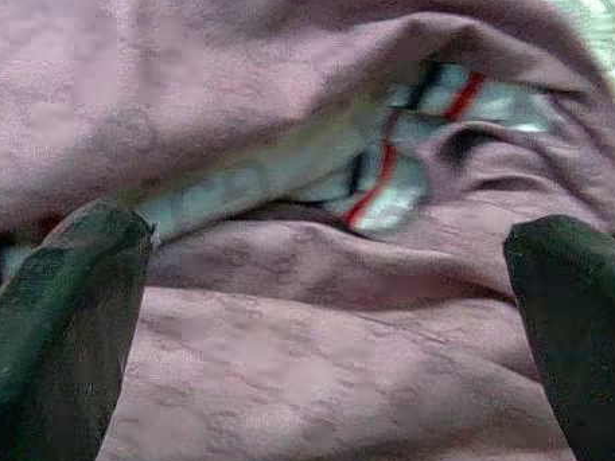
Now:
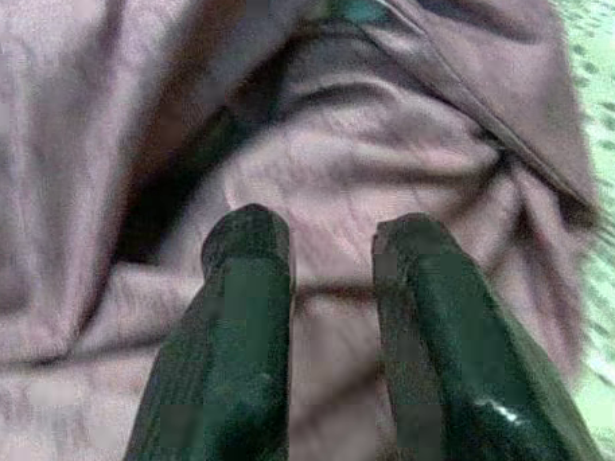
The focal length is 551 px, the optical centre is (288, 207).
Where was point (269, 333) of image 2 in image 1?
on the gripper
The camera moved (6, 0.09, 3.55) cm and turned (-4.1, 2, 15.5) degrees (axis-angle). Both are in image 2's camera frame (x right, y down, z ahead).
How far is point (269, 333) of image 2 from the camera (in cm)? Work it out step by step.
Same point in image 1: it moves with the camera, so can't triangulate
Depth ≈ 6.6 cm
